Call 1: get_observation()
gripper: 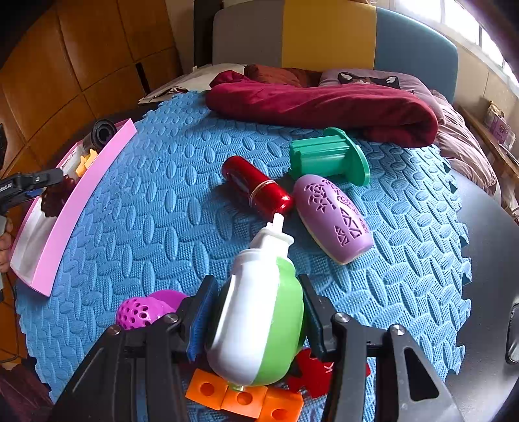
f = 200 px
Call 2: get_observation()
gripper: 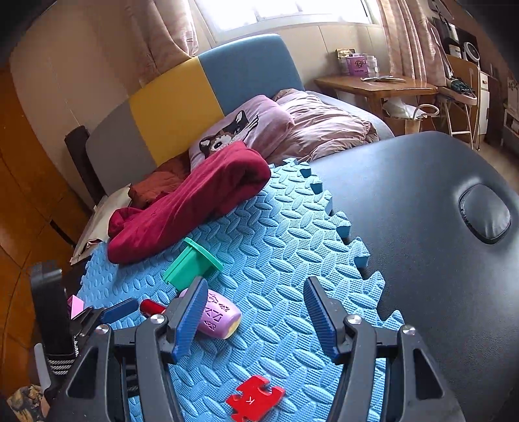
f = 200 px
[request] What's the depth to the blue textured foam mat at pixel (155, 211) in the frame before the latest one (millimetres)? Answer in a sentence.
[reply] The range from the camera to the blue textured foam mat at pixel (155, 211) in the frame before the latest one is 173 millimetres.
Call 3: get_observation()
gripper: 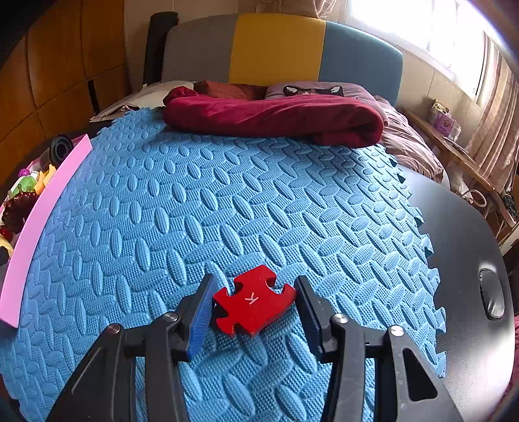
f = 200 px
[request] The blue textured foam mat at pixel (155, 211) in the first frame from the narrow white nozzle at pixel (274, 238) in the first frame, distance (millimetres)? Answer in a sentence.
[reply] Measured in 3D, the distance from the blue textured foam mat at pixel (155, 211) in the first frame to the narrow white nozzle at pixel (274, 238) in the first frame is 124 millimetres.
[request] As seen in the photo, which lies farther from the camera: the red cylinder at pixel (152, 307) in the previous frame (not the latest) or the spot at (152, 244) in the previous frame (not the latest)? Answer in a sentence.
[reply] Given the red cylinder at pixel (152, 307) in the previous frame (not the latest) and the spot at (152, 244) in the previous frame (not the latest), the farther one from the lens is the spot at (152, 244) in the previous frame (not the latest).
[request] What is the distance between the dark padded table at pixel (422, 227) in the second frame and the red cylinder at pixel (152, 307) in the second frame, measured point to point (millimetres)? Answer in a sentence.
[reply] The real-world distance between the dark padded table at pixel (422, 227) in the second frame and the red cylinder at pixel (152, 307) in the second frame is approximately 343 millimetres.
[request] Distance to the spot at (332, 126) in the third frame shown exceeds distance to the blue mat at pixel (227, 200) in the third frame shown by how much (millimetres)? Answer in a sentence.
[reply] Seen from the camera, the spot at (332, 126) in the third frame shown lies further off than the blue mat at pixel (227, 200) in the third frame shown by about 46 millimetres.
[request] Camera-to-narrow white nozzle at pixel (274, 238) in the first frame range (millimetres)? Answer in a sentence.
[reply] Measured from the camera, the narrow white nozzle at pixel (274, 238) in the first frame is 110 millimetres away.
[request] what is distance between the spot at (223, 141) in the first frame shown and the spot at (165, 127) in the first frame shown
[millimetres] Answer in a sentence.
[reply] The distance separating the spot at (223, 141) in the first frame shown and the spot at (165, 127) in the first frame shown is roughly 133 millimetres.
